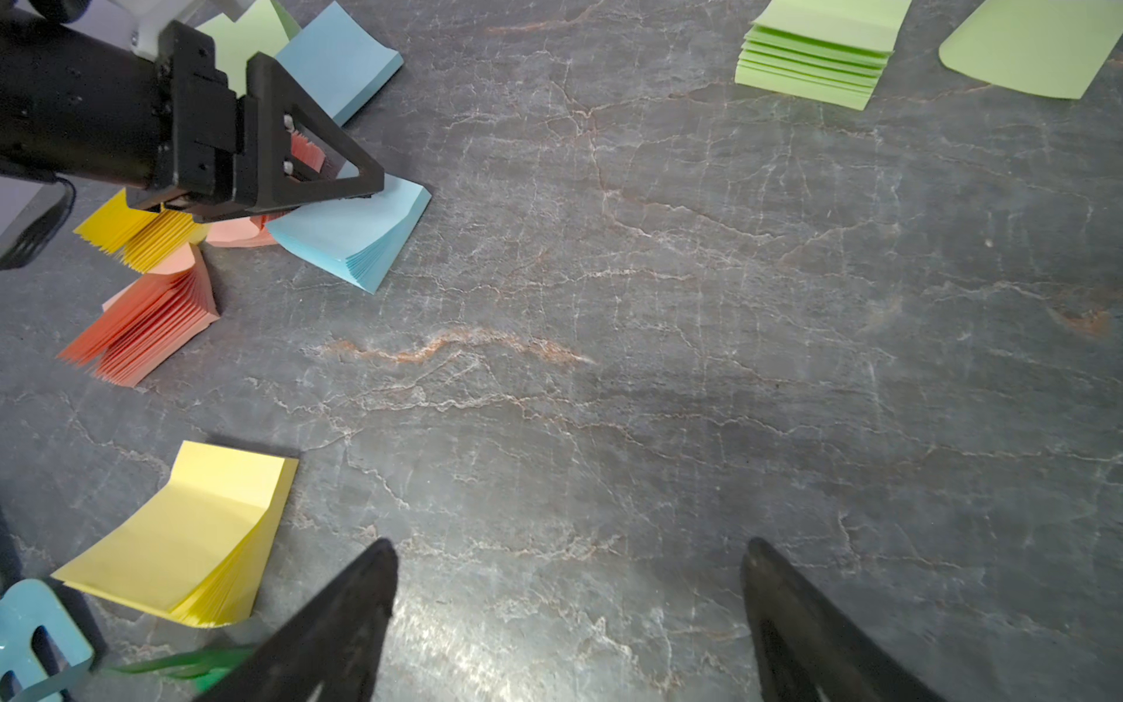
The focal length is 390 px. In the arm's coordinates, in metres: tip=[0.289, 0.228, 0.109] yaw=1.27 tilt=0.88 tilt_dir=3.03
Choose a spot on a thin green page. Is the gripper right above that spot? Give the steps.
Thin green page: pixel (1023, 42)
Where the gripper would land: (610, 542)
Offset right in the picture: about 0.243 m
Offset up in the picture: about 0.244 m
Picture right, in the arm's axes = (cos(yaw), sin(yaw)) = (cos(1.27), sin(1.27)) = (0.296, 0.955)
Picture up, in the arm's axes = (-sin(yaw), cos(yaw)) = (-0.955, 0.296)
Move = offset right * picture right + offset up * picture up = 0.243 * (0.296, 0.955) + 0.244 * (-0.955, 0.296) = (-0.161, 0.304) m
New position = tip + move = (0.289, 0.228) + (-0.161, 0.304) = (0.128, 0.532) m
Distance to move = sqrt((-0.161)^2 + 0.304^2) = 0.344 m
Lined up (within 0.02 m)? 0.344 >= 0.02, so no
